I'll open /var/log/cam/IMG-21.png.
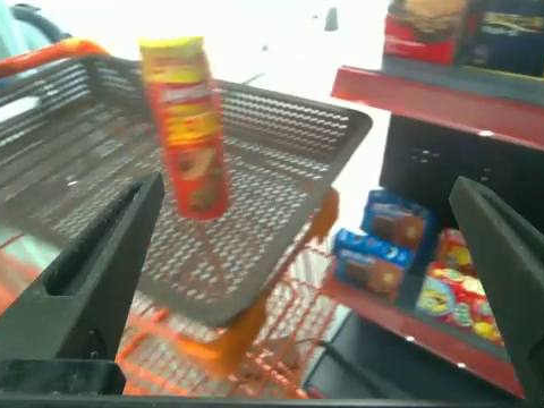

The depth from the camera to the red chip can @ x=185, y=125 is 35.0 cm.
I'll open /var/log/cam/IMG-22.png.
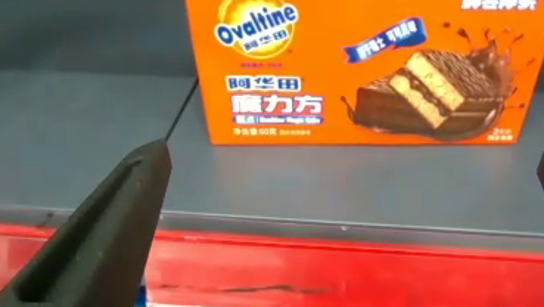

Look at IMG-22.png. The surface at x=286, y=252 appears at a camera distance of 22.9 cm.
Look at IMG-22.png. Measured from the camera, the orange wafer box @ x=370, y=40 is 23.8 cm away.
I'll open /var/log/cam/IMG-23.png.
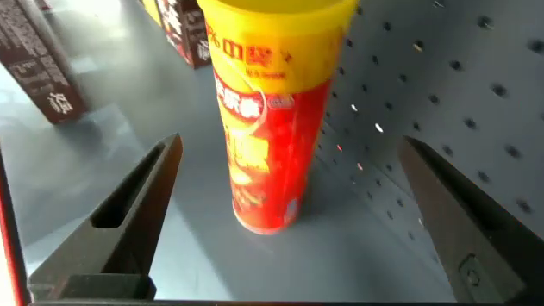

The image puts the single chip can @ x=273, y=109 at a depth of 14.7 cm.
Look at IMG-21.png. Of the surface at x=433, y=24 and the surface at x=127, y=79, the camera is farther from the surface at x=127, y=79.
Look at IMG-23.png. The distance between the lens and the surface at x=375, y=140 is 26.3 cm.
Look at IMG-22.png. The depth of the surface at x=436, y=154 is 26.4 cm.
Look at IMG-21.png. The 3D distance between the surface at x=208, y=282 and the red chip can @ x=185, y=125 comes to 15.7 cm.
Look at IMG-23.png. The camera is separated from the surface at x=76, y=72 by 39.8 cm.
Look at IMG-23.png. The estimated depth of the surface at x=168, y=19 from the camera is 38.9 cm.
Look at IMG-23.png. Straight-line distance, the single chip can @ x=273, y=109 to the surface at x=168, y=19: 32.5 cm.
